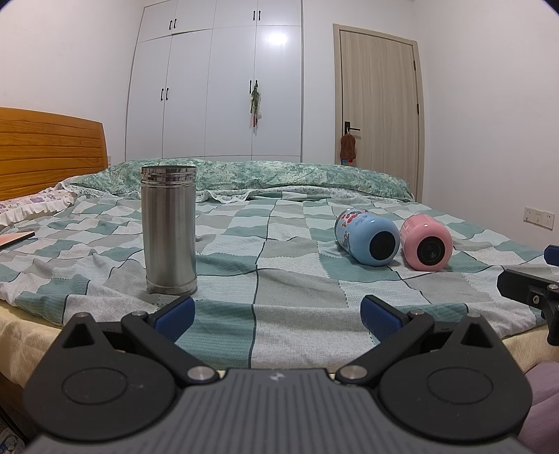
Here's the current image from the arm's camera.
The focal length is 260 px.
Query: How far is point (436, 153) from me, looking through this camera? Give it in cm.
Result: 205.5 centimeters
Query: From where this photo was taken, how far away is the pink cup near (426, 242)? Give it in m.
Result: 0.340 meters
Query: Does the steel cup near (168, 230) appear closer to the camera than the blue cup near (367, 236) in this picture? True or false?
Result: true
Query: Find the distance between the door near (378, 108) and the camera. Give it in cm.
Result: 213.8 centimeters
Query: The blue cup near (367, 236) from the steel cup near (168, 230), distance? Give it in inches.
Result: 10.6 inches
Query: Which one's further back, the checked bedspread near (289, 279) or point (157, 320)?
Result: the checked bedspread near (289, 279)
